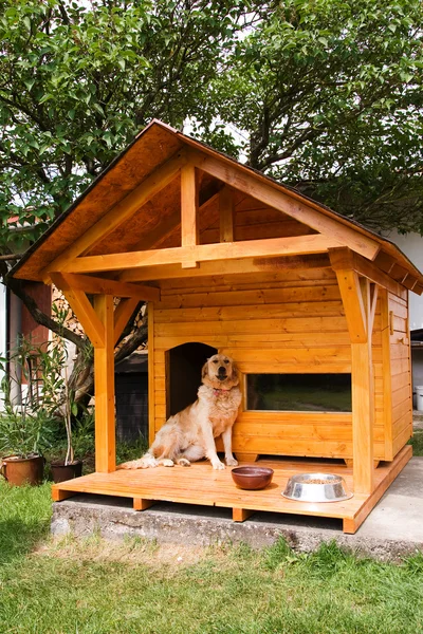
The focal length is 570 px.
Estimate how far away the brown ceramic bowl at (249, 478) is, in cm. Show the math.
Edges: (231, 476), (273, 476)
True size ≈ 38.1 cm
Size in pixels = 273 - 231 = 42 px
Depth = focal length · true size / size in pixels = 570 · 38.1 / 42 = 517.1 cm
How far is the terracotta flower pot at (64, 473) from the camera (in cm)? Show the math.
Edges: (51, 472), (82, 472)
True size ≈ 37.7 cm
Size in pixels = 82 - 51 = 31 px
Depth = focal length · true size / size in pixels = 570 · 37.7 / 31 = 693.2 cm
